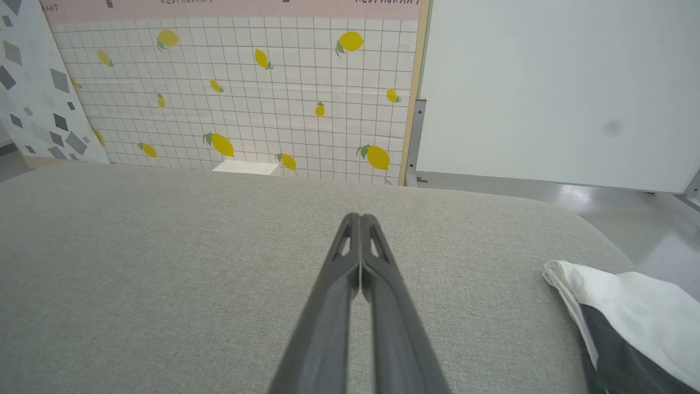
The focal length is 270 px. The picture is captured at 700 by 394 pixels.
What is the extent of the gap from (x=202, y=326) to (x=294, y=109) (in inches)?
31.38

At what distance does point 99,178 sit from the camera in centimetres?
47.3

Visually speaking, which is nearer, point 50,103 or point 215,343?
point 215,343

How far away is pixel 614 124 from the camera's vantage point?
929 millimetres

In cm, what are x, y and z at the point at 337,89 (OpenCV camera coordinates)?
(-3.9, -34.0, 85.7)

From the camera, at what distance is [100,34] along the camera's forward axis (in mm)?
872

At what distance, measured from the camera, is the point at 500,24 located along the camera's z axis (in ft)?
2.747

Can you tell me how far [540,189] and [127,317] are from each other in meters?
1.350

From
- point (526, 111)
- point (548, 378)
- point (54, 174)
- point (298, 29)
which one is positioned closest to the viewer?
point (548, 378)

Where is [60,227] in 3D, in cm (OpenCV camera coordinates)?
(-39.2, 4.2, 34.7)

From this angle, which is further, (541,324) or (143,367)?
(541,324)

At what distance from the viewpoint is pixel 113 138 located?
1103 mm

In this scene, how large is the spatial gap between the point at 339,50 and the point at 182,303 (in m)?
0.776

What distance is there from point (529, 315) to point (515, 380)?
0.070m

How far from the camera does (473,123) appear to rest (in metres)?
1.008

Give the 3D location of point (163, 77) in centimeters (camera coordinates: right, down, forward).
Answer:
(-65.7, -41.7, 92.6)

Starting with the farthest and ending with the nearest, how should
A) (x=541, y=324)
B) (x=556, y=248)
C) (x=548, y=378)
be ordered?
(x=556, y=248) > (x=541, y=324) > (x=548, y=378)

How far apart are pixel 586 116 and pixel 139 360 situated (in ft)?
4.298

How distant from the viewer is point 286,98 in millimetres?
899

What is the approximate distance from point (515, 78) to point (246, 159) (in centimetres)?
101.7

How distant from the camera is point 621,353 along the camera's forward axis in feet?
0.643

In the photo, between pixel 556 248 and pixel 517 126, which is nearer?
pixel 556 248

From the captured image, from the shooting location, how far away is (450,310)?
25.2 cm
